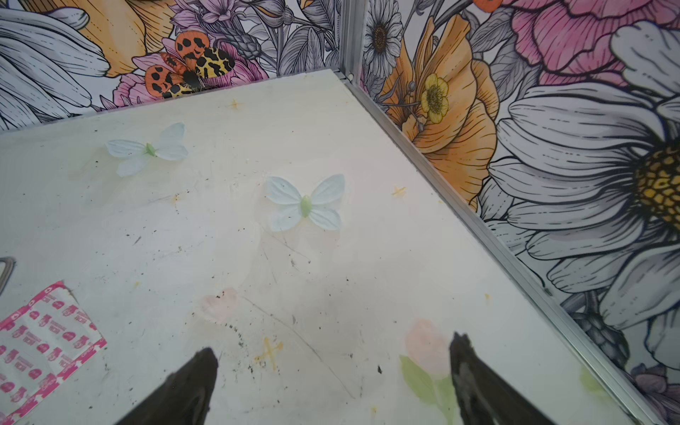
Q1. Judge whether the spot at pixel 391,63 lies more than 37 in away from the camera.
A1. Nope

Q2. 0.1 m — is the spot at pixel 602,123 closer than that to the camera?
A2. Nope

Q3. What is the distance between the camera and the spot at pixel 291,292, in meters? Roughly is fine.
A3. 0.24 m

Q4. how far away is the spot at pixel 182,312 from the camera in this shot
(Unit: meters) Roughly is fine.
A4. 0.22 m

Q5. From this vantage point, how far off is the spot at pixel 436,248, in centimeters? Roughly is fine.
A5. 27 cm

